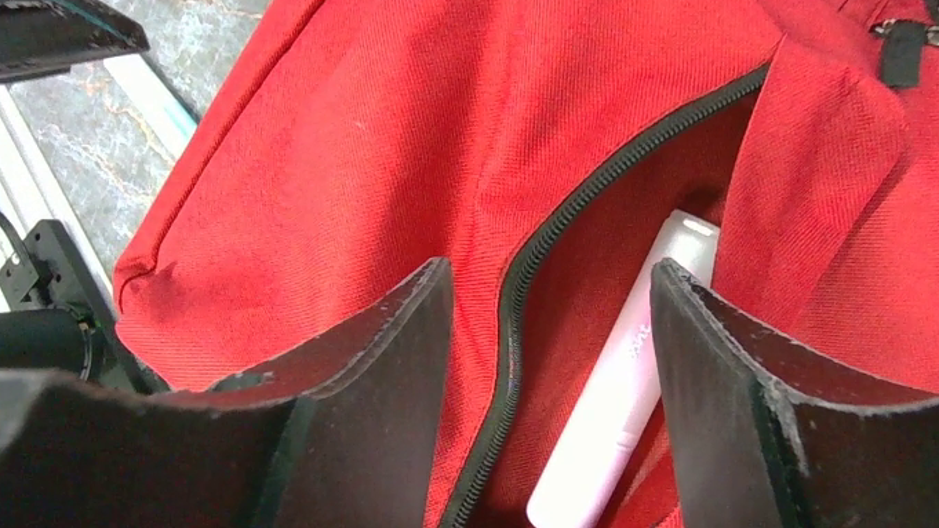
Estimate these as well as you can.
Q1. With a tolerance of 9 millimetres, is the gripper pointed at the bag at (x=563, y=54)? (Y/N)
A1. N

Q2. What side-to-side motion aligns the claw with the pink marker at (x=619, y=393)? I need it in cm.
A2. right: 2.2 centimetres

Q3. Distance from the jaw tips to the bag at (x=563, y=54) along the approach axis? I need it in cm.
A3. 6.1 centimetres

